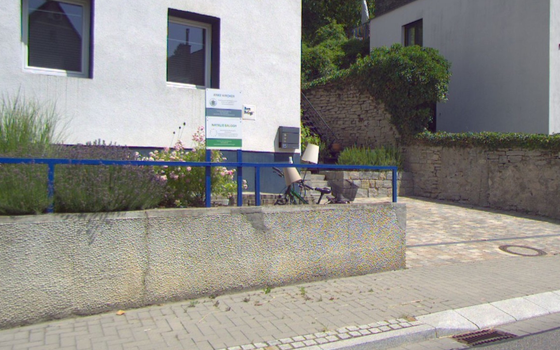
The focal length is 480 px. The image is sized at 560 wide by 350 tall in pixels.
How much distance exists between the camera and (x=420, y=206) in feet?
36.5

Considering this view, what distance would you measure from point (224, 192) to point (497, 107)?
11.6 metres

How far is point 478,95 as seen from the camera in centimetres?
1531

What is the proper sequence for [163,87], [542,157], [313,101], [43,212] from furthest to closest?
1. [313,101]
2. [542,157]
3. [163,87]
4. [43,212]

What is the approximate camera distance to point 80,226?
432cm

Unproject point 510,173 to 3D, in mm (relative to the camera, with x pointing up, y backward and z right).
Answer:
(40, -11680, 5813)

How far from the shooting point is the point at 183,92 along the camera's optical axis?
24.9 ft

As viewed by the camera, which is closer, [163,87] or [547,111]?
[163,87]

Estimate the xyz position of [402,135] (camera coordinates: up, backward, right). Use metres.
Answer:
(1.13, -14.00, 3.66)

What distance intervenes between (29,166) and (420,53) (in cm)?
1145

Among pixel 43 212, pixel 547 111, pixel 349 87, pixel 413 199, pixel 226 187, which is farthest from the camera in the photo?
pixel 349 87

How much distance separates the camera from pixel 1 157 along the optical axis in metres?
4.14

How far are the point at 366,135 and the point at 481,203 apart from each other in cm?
429

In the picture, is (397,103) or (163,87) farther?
(397,103)

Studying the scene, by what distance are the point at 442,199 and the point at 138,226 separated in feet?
31.7

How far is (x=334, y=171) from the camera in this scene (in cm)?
1289

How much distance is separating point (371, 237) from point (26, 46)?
205 inches

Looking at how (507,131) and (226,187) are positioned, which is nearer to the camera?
(226,187)

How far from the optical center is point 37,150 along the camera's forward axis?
4713mm

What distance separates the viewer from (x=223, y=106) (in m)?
5.13

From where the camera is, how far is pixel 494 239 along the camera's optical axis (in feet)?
26.3

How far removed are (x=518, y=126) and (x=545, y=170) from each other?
10.8ft

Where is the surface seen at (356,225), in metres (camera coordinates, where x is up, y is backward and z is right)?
(-0.59, -5.89, 0.95)
